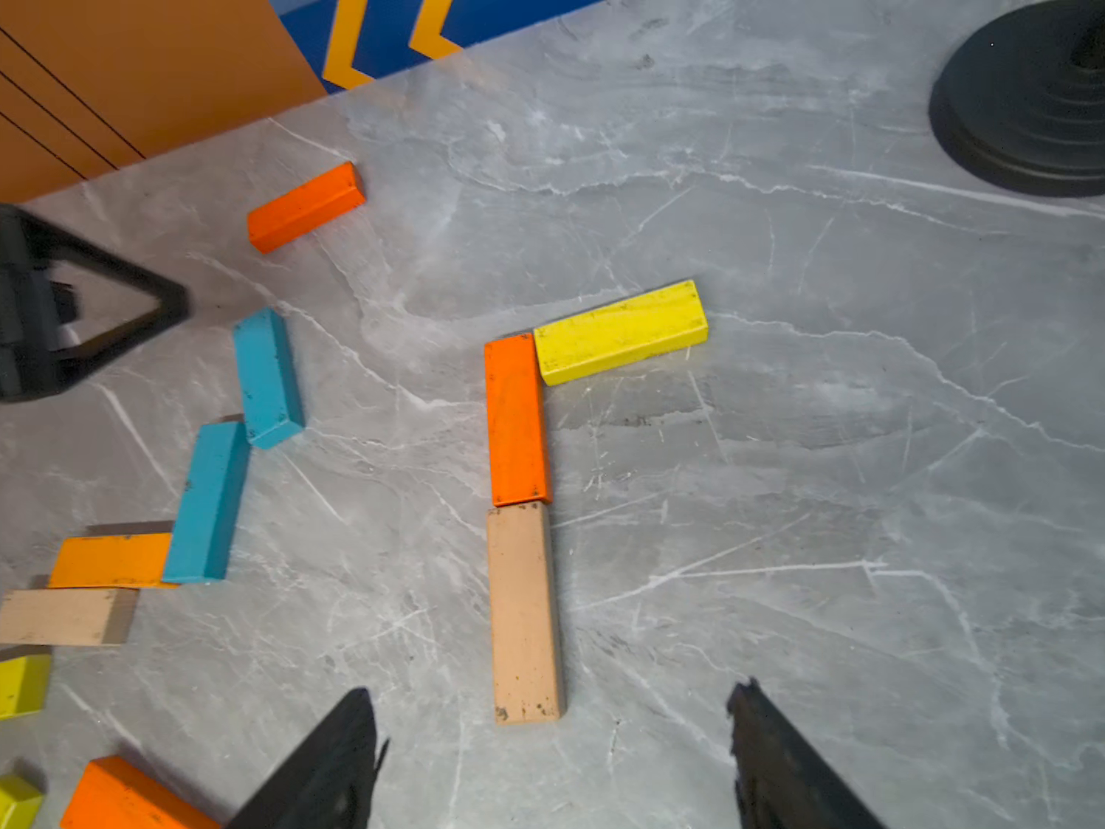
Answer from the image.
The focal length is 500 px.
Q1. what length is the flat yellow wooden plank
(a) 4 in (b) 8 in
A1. a

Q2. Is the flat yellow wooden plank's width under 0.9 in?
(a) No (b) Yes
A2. a

